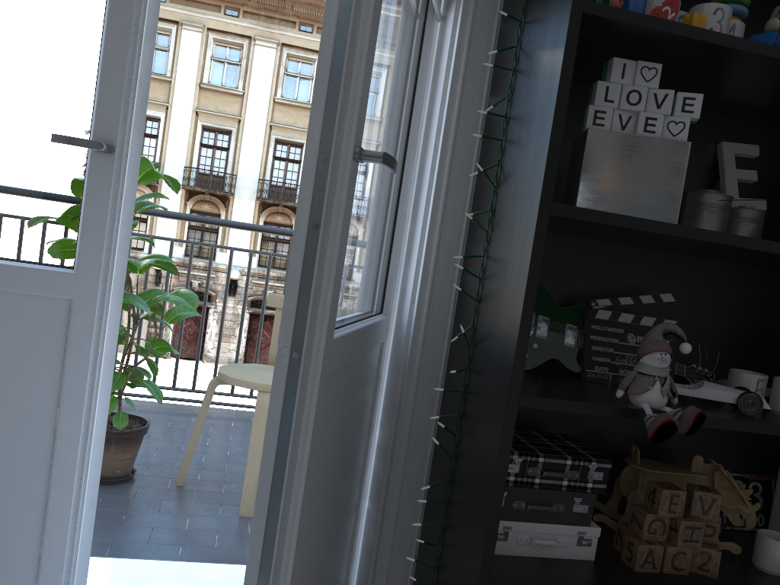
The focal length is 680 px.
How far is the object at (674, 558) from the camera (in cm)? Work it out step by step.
Endpoints: (666, 542), (666, 573)
Actual span ~ 5.8 cm
Span in pixels = 573 - 542 = 31 px
Depth = focal length * actual span / span in pixels = 680 * 5.8 / 31 = 127.2 cm
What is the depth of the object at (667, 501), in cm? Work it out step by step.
Endpoints: (644, 495), (685, 503)
Actual span ~ 7.5 cm
Span in pixels = sqrt((685 - 644)**2 + (503 - 495)**2) = 42 px
Depth = focal length * actual span / span in pixels = 680 * 7.5 / 42 = 121.4 cm
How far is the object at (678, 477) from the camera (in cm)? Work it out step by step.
Endpoints: (595, 504), (759, 504)
Actual span ~ 33.6 cm
Span in pixels = 759 - 595 = 164 px
Depth = focal length * actual span / span in pixels = 680 * 33.6 / 164 = 139.3 cm
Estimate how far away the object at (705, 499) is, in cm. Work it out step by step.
Endpoints: (685, 501), (721, 501)
Actual span ~ 6.6 cm
Span in pixels = 721 - 685 = 36 px
Depth = focal length * actual span / span in pixels = 680 * 6.6 / 36 = 124.7 cm
